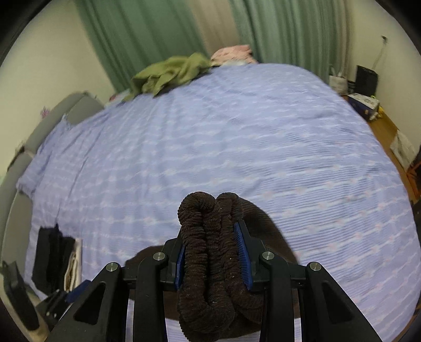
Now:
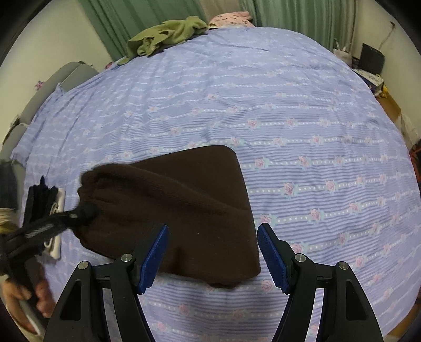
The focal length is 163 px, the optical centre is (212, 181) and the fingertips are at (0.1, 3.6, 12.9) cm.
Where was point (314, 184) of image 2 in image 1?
[318, 248]
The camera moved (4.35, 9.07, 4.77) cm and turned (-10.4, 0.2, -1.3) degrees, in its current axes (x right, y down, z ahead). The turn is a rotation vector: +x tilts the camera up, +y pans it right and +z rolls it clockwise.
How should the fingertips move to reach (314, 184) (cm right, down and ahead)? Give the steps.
Same point in image 1: (318, 248)
Lens distortion: too large to triangulate
Depth ≈ 24.4 cm
Right of the camera ≈ 17.8 cm
Down from the camera ≈ 0.7 cm
Offset = (right, down, depth) − fingertips = (17.8, 0.7, 24.4) − (0.1, 3.6, 12.9) = (17.7, -2.9, 11.5) cm
Between the fingers? no
